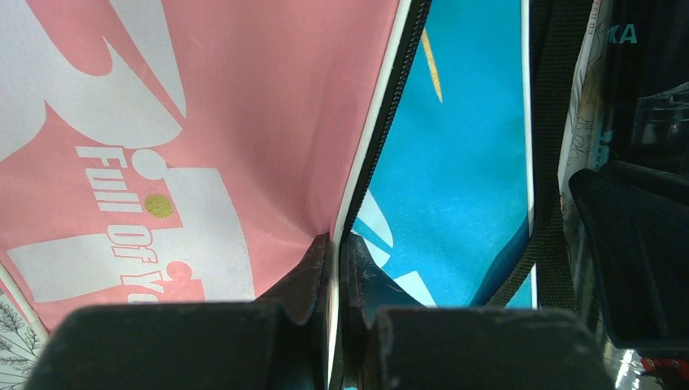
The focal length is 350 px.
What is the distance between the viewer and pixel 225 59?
13.1 cm

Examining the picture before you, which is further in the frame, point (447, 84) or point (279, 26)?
point (447, 84)

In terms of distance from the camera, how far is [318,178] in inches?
6.17

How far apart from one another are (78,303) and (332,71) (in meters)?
0.18

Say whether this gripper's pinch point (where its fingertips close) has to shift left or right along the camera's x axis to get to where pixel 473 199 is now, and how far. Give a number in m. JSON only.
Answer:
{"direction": "right", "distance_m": 0.065}

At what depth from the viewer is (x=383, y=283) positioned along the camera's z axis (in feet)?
0.29

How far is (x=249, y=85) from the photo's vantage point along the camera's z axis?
14.0 cm

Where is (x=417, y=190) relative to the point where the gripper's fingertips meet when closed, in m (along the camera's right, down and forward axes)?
(0.037, -0.023, 0.022)

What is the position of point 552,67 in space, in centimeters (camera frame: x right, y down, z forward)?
(9.2, -5.9, 15.5)

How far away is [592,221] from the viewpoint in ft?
0.53

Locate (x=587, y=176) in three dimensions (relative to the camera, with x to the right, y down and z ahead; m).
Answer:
(0.116, -0.011, 0.167)

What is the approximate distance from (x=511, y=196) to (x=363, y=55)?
0.332ft

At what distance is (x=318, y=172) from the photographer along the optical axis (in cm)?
15.6

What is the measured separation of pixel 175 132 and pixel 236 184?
1.29 inches

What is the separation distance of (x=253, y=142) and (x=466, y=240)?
117 mm

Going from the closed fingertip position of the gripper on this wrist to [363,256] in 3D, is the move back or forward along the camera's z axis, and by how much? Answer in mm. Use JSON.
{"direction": "back", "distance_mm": 37}

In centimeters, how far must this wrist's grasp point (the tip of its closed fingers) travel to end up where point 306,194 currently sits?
2.8

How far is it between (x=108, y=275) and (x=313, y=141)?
13.1 centimetres

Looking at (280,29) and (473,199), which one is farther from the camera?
(473,199)

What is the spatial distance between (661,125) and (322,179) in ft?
0.50

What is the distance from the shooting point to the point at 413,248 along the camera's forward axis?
18.3 centimetres

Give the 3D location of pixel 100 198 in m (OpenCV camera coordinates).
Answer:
(-0.112, 0.000, 0.157)

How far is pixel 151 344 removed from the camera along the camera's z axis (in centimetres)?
3.1

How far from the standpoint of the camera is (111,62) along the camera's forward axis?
13.1 cm
